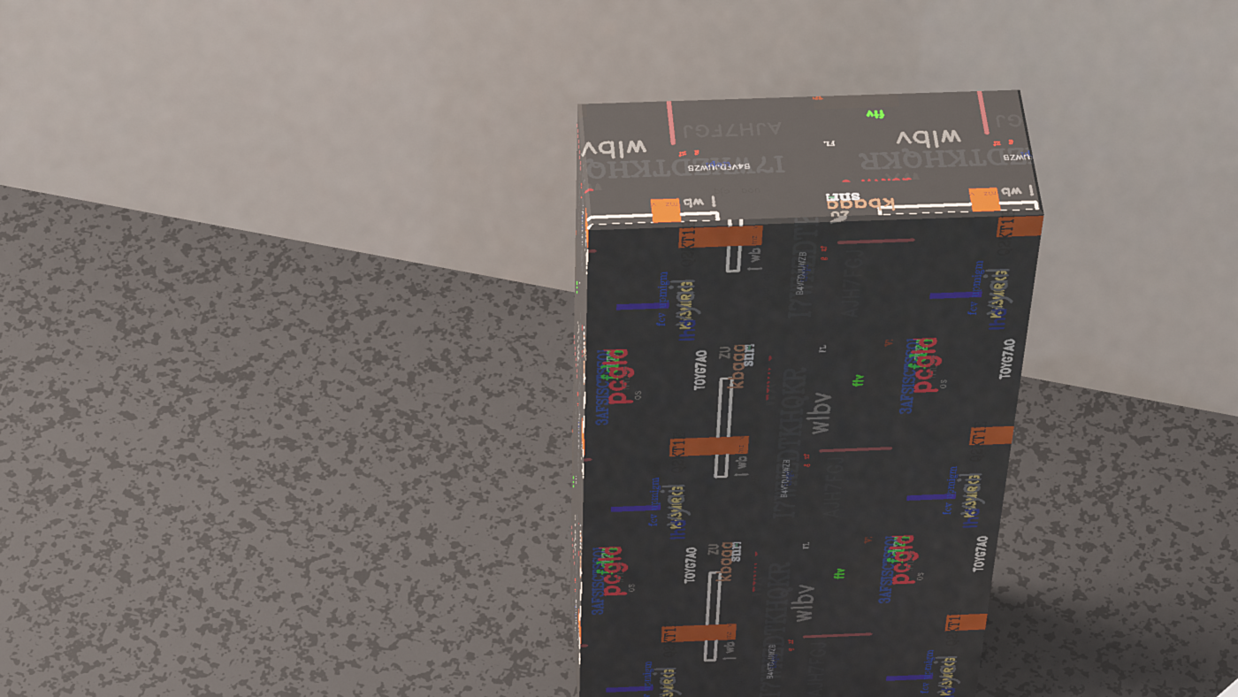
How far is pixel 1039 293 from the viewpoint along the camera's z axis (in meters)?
0.972

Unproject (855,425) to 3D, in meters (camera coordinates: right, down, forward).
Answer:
(0.051, 0.017, 0.848)

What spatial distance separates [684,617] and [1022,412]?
0.443 feet

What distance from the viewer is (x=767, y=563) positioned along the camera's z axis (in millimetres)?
882

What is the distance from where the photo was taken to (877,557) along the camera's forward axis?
2.896 feet

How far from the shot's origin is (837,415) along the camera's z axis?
2.774 feet

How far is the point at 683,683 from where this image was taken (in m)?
0.913

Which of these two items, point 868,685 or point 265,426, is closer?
point 868,685

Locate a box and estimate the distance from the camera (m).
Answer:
(795, 389), 0.838 m

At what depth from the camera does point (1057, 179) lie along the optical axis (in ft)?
3.092

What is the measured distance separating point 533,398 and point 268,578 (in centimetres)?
8.7

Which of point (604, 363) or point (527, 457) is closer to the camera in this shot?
point (604, 363)

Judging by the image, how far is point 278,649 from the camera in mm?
932

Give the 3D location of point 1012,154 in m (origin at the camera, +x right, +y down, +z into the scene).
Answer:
(0.082, -0.040, 0.813)

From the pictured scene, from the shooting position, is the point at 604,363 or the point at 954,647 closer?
the point at 604,363

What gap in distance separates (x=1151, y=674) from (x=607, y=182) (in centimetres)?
21.3

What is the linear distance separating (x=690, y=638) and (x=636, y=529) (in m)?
0.042

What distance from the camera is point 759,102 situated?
2.698 feet
